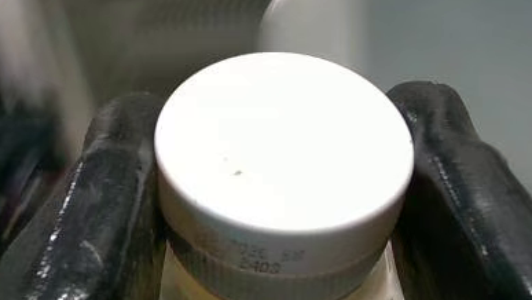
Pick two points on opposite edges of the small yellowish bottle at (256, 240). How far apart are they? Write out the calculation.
True size: about 2.9 cm
Edges: (169, 238), (385, 244)
Size in the image = sqrt((385 - 169)^2 + (244 - 238)^2) = 216 px
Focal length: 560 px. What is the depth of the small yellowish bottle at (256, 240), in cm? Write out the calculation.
Distance = focal length * true size / size in the image = 560 * 2.9 / 216 = 7.5 cm
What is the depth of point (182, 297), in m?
0.082
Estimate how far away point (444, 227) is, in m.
0.067
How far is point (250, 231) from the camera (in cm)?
6.6
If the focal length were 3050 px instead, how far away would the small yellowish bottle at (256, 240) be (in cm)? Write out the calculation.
Distance = focal length * true size / size in the image = 3050 * 2.9 / 216 = 40.9 cm
